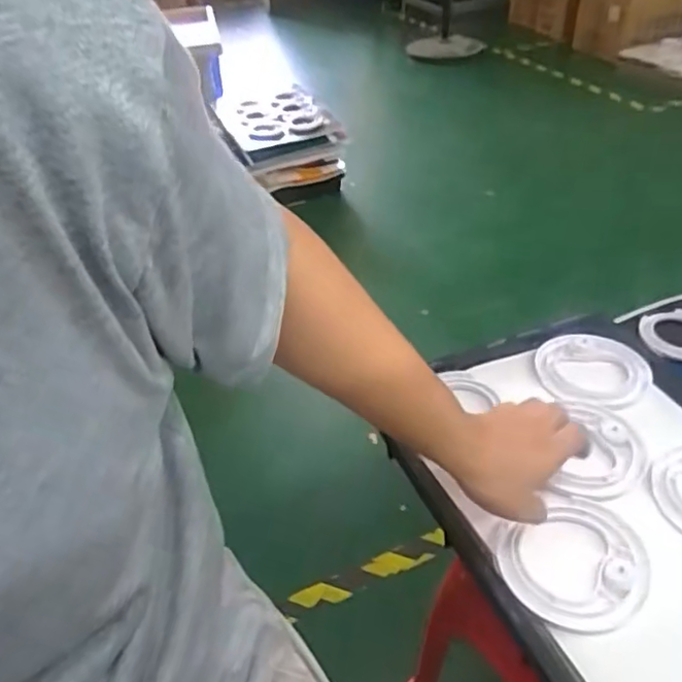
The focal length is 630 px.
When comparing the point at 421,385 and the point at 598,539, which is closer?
the point at 421,385

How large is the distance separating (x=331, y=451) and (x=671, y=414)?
88.0 centimetres

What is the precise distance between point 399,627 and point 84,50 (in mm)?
1095

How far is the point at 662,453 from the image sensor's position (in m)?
0.695

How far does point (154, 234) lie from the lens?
0.202 meters

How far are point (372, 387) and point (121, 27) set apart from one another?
1.031 feet

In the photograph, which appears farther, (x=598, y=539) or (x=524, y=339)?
(x=524, y=339)

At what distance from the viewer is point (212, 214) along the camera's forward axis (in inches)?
9.54

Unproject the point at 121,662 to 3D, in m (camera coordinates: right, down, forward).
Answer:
(-0.107, 0.157, 0.306)

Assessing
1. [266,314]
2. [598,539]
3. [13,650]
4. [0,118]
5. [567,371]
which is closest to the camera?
[0,118]

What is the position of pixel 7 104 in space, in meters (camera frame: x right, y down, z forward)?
(-0.075, -0.054, 0.143)

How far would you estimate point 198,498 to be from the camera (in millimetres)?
379

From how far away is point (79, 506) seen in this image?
0.223m

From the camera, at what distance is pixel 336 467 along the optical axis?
4.902ft

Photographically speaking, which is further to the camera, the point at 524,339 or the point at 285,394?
the point at 285,394

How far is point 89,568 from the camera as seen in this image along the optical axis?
244 mm

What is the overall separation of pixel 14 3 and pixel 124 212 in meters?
0.060

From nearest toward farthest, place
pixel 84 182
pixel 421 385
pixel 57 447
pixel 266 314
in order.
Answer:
pixel 84 182, pixel 57 447, pixel 266 314, pixel 421 385

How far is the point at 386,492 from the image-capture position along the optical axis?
1.466 meters

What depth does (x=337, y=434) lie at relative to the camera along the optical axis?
1492 mm

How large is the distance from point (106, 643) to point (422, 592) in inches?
36.55

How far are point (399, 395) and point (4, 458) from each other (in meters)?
0.295

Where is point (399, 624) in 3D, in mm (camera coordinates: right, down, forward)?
(100, 489, 1086)
